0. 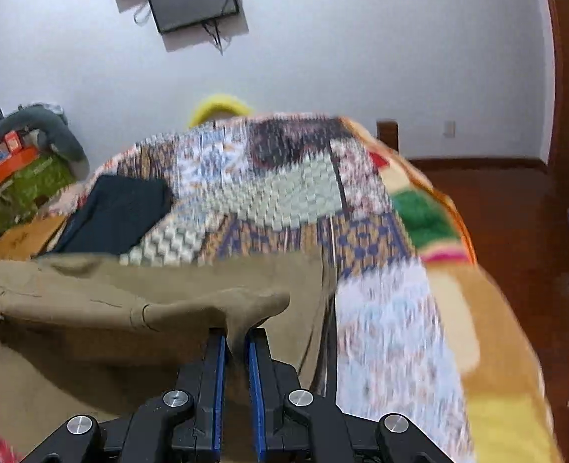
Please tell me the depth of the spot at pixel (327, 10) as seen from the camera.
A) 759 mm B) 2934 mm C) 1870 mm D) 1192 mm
D)

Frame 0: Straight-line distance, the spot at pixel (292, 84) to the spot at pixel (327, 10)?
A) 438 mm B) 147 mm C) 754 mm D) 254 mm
A)

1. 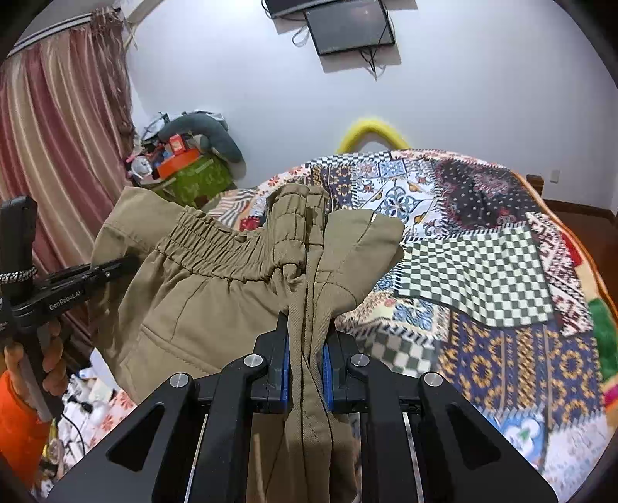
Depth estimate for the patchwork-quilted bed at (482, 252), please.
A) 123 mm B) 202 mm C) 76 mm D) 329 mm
D)

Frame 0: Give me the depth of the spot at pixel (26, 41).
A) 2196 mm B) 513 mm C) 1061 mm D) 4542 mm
C)

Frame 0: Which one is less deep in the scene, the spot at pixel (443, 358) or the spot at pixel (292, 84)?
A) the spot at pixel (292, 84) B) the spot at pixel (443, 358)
B)

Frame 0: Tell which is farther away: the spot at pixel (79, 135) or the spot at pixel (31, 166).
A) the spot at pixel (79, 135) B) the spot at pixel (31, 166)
A)

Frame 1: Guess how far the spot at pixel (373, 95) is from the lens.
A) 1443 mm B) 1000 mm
B)

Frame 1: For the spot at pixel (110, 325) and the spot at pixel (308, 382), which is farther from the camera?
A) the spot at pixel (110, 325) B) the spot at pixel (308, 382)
A)

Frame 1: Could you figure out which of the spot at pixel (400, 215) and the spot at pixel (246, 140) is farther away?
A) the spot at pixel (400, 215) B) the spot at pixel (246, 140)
B)

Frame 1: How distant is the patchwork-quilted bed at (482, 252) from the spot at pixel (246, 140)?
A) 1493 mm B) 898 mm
A)

